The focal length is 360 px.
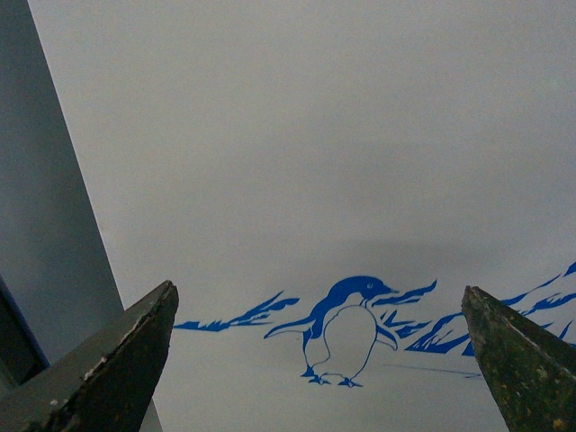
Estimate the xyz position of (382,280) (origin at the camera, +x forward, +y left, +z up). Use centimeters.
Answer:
(24.9, -6.6, -4.1)

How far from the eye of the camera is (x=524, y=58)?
6.93 inches

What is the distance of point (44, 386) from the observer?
0.06 m

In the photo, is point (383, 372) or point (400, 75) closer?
point (400, 75)

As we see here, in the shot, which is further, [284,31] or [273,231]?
[273,231]

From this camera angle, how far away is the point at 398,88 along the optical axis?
0.19 meters

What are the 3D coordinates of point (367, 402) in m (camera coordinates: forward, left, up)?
(0.321, -0.072, -0.163)

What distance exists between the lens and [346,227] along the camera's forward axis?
0.757 feet

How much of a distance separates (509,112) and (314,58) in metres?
0.11

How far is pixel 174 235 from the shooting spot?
24.8 cm

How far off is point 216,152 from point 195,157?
0.01 meters

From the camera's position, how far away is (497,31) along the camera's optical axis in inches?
6.74

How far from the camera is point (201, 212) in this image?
0.24m

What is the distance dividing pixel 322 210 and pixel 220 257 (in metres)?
0.08

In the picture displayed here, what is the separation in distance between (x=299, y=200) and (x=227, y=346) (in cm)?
15.2

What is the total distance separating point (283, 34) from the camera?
0.592 feet

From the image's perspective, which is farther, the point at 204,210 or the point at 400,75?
the point at 204,210

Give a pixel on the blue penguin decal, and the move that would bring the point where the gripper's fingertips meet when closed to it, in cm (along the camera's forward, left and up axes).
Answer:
(341, 328), offset (17.6, -3.3, -6.2)
